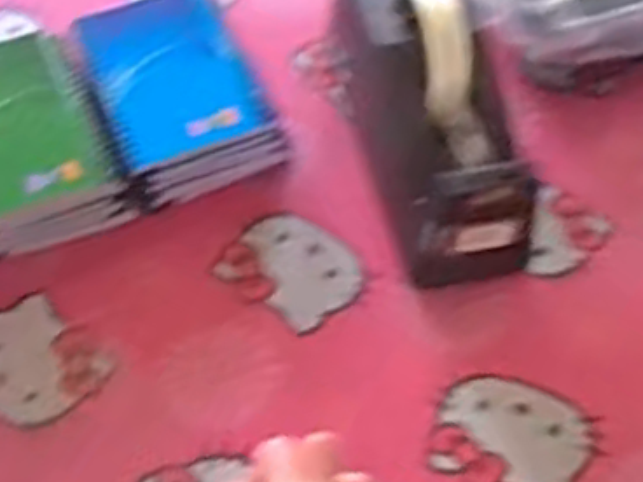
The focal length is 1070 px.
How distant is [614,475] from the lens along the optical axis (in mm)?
597

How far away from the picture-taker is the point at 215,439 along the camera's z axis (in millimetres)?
593

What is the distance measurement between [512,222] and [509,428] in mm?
115

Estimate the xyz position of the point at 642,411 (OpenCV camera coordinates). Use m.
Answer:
(0.179, 0.095, 0.619)

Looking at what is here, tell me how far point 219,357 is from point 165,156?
0.13 meters

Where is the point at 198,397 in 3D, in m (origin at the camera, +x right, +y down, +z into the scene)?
(-0.070, 0.088, 0.603)

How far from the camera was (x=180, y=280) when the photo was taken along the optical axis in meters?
0.64

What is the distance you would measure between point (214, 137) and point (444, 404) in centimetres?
20.8

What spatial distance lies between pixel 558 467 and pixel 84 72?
1.215 feet

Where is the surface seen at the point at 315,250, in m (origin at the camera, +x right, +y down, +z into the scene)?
(-0.004, 0.006, 0.660)

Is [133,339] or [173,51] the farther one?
[173,51]

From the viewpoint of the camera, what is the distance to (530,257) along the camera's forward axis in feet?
2.18

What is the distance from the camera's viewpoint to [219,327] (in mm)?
623

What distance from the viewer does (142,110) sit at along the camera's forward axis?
0.66 m

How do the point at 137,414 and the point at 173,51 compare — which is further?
the point at 173,51

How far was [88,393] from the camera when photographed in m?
0.60

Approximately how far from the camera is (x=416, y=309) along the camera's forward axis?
0.65 m

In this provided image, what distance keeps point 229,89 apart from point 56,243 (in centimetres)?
14.6

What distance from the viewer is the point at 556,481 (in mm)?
592

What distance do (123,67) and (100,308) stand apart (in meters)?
0.16
